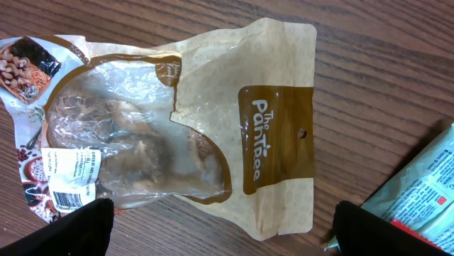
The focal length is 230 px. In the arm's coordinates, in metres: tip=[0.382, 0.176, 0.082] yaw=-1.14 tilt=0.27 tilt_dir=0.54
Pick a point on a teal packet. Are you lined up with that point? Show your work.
Teal packet: at (413, 199)
Going straight down, the gripper lands at: (227, 167)
Error right in the picture ≈ 0.127 m
Error up in the picture ≈ -0.023 m
Picture right, in the arm's axes = (cos(yaw), sin(yaw)) = (cos(-1.14), sin(-1.14)) = (0.418, -0.909)
Picture up, in the arm's axes = (-sin(yaw), cos(yaw)) = (0.909, 0.418)
Move = error right × picture right + error up × picture up = 0.127 × (0.418, -0.909) + (-0.023) × (0.909, 0.418) = (0.032, -0.125) m
Target = tip + move = (0.382, 0.176) + (0.032, -0.125) = (0.414, 0.051) m
Distance to move = √(0.032² + (-0.125)²) = 0.129 m
Lined up (within 0.02 m)? 0.129 ≥ 0.02, so no
